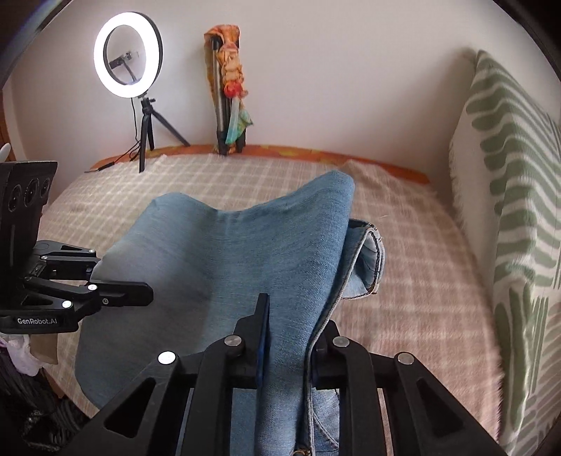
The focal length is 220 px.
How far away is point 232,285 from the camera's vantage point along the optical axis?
0.156 meters

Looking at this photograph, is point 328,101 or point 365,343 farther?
point 328,101

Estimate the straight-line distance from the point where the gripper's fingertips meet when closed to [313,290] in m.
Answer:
0.044

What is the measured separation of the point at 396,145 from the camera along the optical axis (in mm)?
449

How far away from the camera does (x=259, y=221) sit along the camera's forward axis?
0.566 feet

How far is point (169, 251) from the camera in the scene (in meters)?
0.161

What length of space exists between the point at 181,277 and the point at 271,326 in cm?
9.9

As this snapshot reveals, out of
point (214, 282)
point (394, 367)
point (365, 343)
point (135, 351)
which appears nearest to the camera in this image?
point (394, 367)

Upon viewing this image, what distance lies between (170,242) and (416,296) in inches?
11.18

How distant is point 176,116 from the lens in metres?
0.477

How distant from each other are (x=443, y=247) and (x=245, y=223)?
12.72 inches

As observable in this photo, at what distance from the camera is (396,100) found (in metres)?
0.366

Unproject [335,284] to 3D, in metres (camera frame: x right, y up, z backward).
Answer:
(0.024, -0.019, -0.094)

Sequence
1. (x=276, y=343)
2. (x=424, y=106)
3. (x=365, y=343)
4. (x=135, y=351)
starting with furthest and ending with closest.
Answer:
(x=424, y=106) > (x=365, y=343) > (x=135, y=351) > (x=276, y=343)

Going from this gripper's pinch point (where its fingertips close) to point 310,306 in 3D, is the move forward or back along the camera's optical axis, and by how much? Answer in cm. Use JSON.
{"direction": "back", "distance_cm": 4.2}

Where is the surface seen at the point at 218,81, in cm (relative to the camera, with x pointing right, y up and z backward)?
(-13.0, 32.4, -33.3)

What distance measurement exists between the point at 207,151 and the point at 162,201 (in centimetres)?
37.9

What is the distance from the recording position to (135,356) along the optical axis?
110 millimetres

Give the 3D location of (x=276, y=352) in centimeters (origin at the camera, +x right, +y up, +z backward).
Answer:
(-0.3, -4.5, -8.0)

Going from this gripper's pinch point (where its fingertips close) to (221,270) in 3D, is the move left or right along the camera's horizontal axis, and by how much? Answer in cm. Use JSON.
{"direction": "left", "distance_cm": 4.9}

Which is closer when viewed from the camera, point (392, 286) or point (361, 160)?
point (392, 286)

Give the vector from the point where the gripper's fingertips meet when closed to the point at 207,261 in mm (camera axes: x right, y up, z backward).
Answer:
(-63, 21, -41)

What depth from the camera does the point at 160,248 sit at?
158 mm

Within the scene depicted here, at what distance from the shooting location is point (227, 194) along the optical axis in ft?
1.199

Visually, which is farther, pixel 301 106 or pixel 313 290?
pixel 301 106

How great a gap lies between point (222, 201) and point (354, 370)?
0.337 meters

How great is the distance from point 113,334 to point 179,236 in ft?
0.333
